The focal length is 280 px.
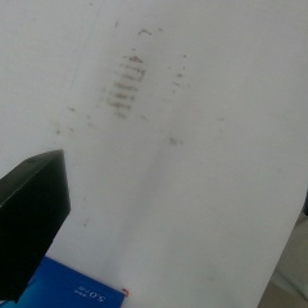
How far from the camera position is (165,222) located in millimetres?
322

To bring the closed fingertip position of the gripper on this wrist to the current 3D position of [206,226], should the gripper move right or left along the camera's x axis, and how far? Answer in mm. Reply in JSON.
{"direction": "right", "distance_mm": 48}

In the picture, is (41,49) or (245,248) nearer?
(245,248)

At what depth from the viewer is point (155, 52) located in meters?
0.32

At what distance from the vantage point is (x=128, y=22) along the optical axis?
323 millimetres

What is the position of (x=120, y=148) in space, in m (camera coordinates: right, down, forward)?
(-0.039, -0.007, 0.326)

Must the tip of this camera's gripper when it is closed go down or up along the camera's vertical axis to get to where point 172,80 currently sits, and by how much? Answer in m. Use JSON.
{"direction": "up", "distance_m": 0.092}

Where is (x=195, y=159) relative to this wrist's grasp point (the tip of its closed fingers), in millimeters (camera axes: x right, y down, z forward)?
(36, -1, 204)

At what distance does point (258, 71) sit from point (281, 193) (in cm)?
13.9

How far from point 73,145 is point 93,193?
6.1cm

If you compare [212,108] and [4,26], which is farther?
[4,26]

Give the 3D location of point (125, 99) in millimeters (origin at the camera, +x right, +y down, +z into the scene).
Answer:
(-33, -63, 325)

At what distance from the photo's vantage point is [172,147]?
32.0 centimetres

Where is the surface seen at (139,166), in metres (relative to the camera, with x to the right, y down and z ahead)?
(-0.017, 0.014, 0.324)

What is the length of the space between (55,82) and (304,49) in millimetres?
287

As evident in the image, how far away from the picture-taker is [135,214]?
0.33 meters

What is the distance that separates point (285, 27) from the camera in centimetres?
30.5

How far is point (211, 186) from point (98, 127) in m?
0.15

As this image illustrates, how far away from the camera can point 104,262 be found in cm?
33.0

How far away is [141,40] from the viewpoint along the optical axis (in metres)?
0.32

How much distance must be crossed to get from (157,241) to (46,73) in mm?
238

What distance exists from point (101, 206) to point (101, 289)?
0.09m

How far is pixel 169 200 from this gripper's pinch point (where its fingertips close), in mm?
213

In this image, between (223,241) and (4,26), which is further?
(4,26)

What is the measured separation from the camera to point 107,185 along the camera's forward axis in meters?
0.33
